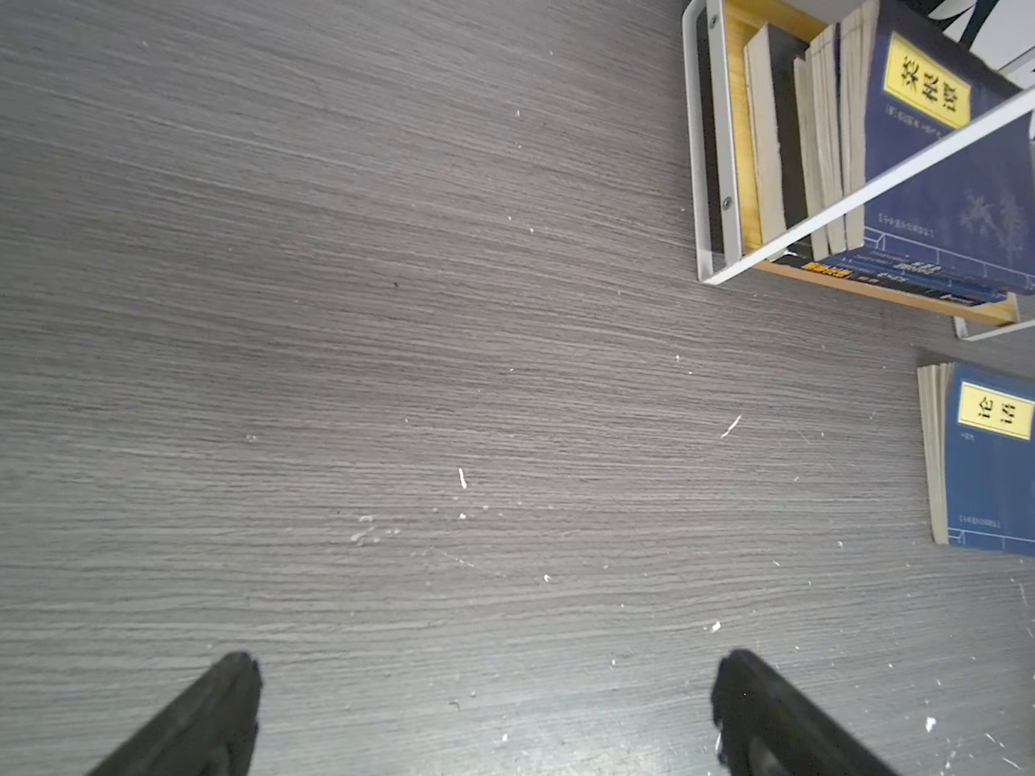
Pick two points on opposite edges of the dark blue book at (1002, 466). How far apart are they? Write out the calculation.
Real size ≈ 13.1 cm
Edge pixels: (995, 549), (1010, 378)
Size in pixels = √((1010 - 995)² + (549 - 378)²) = 172 px
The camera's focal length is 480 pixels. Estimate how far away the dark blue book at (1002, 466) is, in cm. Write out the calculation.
Depth = focal length · real size / size in pixels = 480 · 13.1 / 172 = 36.6 cm
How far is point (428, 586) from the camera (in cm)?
23.3
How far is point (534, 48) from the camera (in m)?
0.312
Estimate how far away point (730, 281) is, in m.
0.336
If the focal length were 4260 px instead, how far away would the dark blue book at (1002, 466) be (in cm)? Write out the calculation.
Depth = focal length · real size / size in pixels = 4260 · 13.1 / 172 = 324.5 cm
